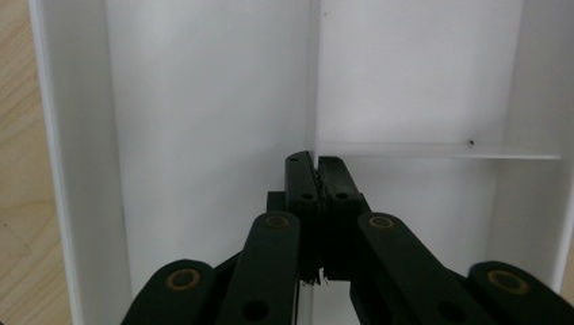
i need the depth for the spot at pixel x=534, y=195
0.104 m
Distance between the cross divider at x=440, y=149 and the spot at pixel x=413, y=291 please
0.075 m
